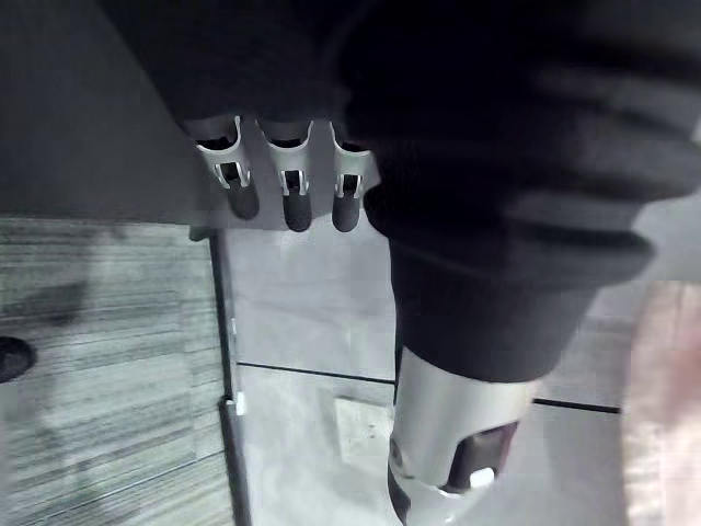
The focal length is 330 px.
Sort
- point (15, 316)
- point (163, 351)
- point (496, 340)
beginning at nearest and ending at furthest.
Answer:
1. point (496, 340)
2. point (15, 316)
3. point (163, 351)

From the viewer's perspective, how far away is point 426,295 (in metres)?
0.064

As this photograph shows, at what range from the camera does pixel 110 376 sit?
577 mm

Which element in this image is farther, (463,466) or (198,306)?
(198,306)

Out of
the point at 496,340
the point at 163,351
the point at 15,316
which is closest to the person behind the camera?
the point at 496,340

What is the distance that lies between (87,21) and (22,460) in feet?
2.236

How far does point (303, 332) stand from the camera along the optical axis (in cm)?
63.6

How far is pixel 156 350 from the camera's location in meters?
0.621

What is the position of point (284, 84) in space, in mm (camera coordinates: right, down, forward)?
(-15, -38, 67)

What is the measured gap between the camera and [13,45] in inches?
4.57

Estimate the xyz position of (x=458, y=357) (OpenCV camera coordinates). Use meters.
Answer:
(0.020, 0.017, 0.067)

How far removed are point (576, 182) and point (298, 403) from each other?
69.6cm

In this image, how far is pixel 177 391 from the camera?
25.10 inches

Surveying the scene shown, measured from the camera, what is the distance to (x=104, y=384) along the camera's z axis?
57.3 centimetres

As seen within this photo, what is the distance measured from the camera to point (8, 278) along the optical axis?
1.627ft

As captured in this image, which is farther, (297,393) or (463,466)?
(297,393)

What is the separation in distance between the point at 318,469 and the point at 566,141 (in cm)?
72.0

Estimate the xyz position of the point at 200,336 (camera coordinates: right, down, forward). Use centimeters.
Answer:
(-31.0, 12.7, 65.2)

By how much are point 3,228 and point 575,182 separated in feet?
2.388

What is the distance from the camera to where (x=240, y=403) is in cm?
66.4

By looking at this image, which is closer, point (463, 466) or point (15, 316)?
point (463, 466)

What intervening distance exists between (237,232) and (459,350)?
0.665m

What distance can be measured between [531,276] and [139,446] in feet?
2.516
